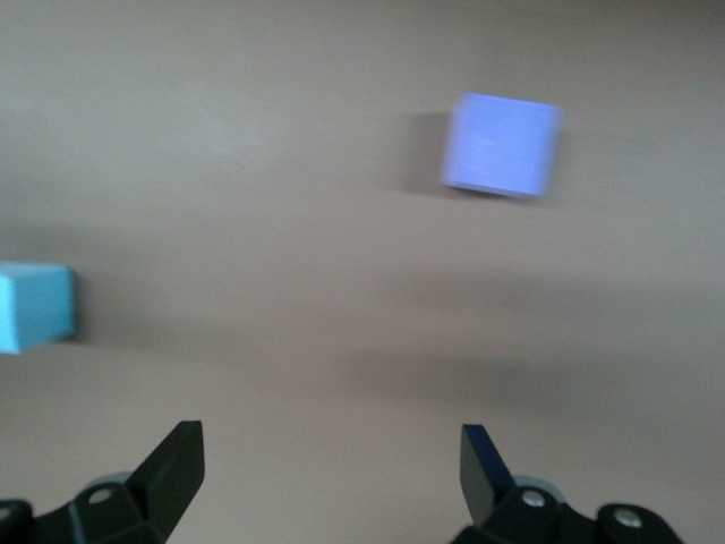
If this image were mirrored left-to-right, would the blue block located at [35, 307] then be to the right or left of the purple block located at [501, 145]? -> right
If every pixel's x is replaced by image width minus x, does the purple block located at [501, 145] then sit to the right or left of the blue block located at [35, 307]? -> left
